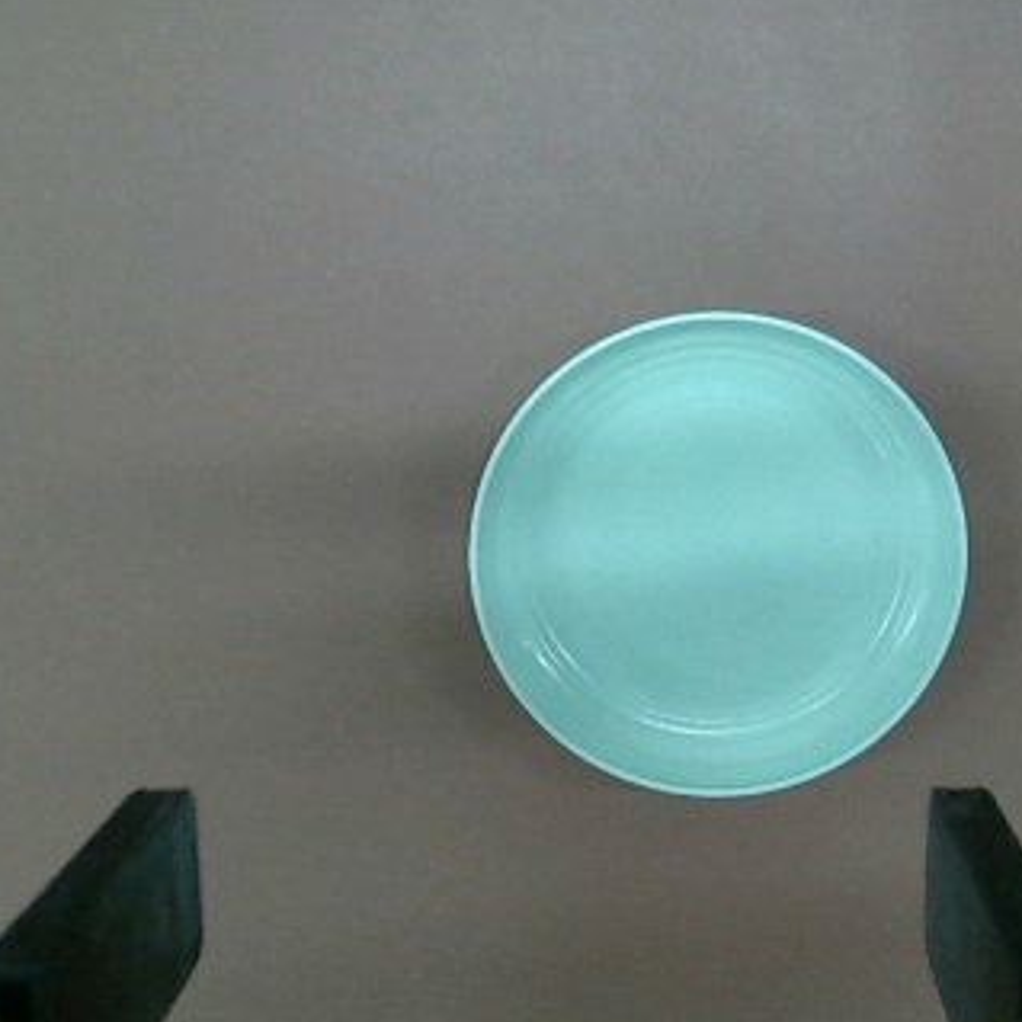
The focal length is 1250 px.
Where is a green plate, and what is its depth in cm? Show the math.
Location: (716, 527)
Endpoints: (472, 555), (965, 555)
Size in the image = 965 - 472 = 493 px
Physical size ≈ 19.5 cm
Distance from the camera = focal length · physical size / size in the image = 1250 · 19.5 / 493 = 49.4 cm
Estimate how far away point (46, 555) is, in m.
0.52
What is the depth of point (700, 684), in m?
0.51
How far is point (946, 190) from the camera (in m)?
0.50
